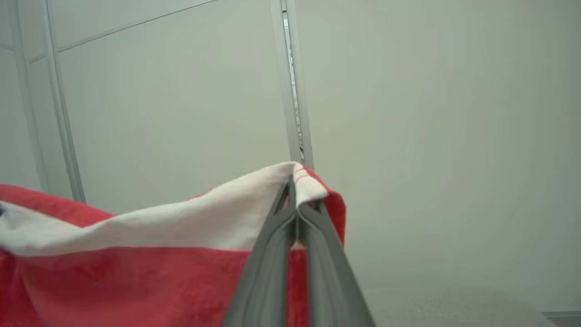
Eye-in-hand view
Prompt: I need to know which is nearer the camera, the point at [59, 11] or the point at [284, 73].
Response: The point at [284, 73]

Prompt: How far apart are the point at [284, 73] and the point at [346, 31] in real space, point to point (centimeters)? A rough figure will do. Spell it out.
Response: Nineteen centimetres

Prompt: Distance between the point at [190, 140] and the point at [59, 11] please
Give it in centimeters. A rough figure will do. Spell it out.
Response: Sixty-eight centimetres

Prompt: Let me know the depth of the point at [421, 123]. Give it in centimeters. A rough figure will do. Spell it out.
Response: Fifty-six centimetres

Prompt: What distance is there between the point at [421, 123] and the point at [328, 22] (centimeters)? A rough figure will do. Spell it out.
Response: Thirty-six centimetres

